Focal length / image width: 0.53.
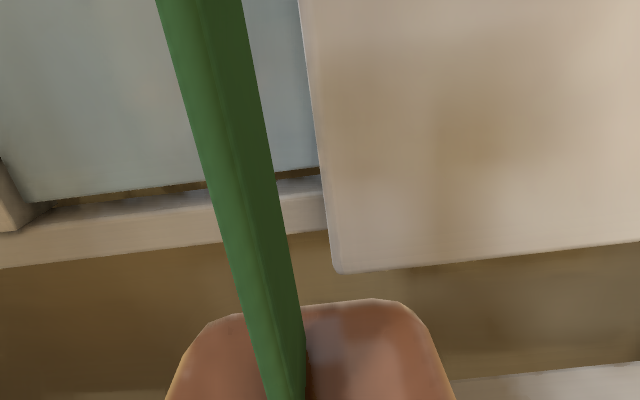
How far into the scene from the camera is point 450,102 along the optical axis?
28.8 centimetres

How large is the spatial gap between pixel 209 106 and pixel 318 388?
0.14 m

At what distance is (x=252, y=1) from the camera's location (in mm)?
315

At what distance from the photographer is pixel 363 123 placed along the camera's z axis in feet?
0.96

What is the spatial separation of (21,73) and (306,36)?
0.935 feet

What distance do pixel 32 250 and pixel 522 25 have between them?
531 mm

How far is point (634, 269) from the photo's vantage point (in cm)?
57.3

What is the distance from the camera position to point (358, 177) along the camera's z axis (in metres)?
0.31

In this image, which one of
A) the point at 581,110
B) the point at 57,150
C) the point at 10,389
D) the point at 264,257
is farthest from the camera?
the point at 10,389

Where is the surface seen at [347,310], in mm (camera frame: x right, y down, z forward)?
(17, 66, 210)

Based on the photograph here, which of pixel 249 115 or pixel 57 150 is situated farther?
pixel 57 150

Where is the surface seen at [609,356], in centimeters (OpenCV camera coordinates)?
(54.3, 29.4, 65.7)

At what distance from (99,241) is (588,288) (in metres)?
0.73

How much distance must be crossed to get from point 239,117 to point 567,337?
0.77 m

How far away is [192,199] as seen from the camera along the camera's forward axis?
400 mm

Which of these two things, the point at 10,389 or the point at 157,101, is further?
the point at 10,389

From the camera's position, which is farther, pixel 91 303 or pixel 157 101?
pixel 91 303

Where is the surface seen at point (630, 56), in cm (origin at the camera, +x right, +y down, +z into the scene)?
(24.5, -11.3, 27.6)

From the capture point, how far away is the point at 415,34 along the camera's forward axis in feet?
0.87

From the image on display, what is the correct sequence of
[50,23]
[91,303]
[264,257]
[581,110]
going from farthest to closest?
1. [91,303]
2. [50,23]
3. [581,110]
4. [264,257]

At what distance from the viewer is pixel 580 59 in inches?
10.86

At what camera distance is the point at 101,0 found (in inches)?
12.31

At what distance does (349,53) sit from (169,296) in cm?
49.1
